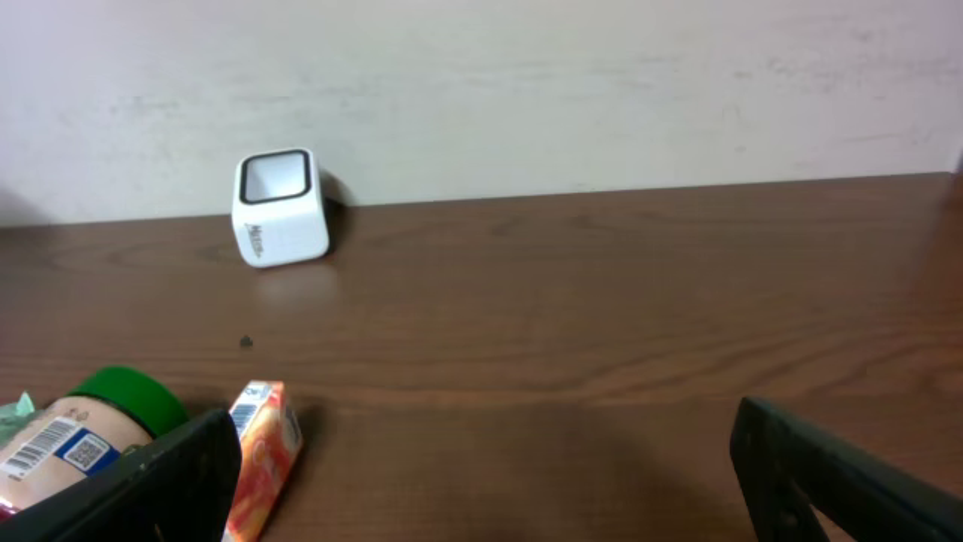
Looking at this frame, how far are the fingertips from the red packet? approx. 20.1 cm
